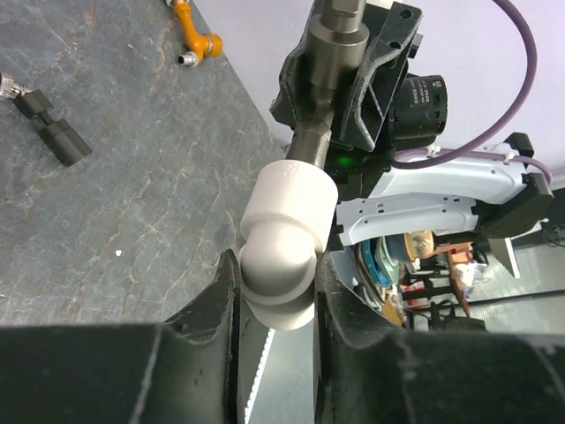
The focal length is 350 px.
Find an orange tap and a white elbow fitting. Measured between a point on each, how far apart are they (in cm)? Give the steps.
Orange tap: pixel (203, 44), depth: about 56.9 cm
White elbow fitting: pixel (291, 207), depth: about 13.2 cm
Offset across the image: about 31.0 cm
Depth offset = 56.9 - 13.2 = 43.7 cm
Total distance = sqrt(offset across the image^2 + depth offset^2) = sqrt(31.0^2 + 43.7^2) = 53.6 cm
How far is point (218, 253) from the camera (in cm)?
50.9
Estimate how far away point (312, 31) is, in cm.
16.0
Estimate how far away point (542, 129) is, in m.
0.69
